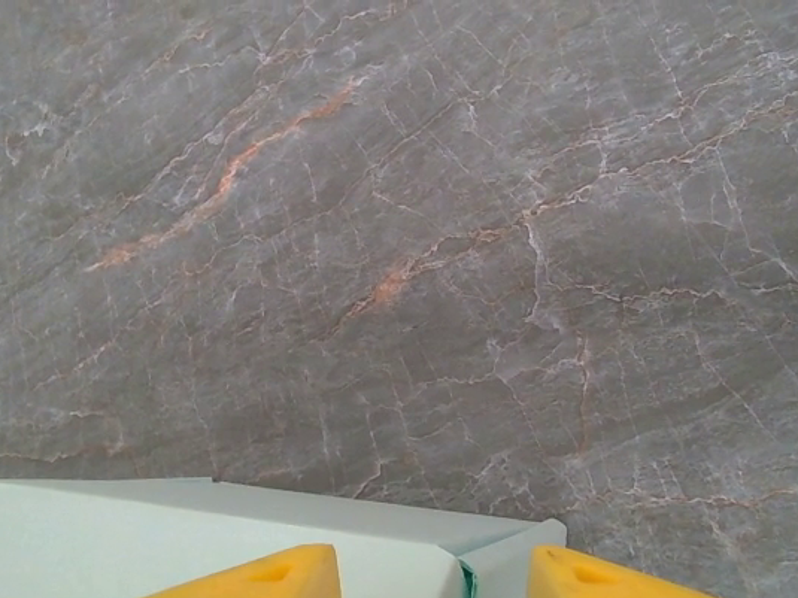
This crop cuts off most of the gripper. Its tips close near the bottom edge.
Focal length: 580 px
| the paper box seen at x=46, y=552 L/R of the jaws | Left |
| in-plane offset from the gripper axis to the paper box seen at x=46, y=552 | Left by 96 millimetres and down by 35 millimetres |
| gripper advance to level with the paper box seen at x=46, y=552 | 39 millimetres |
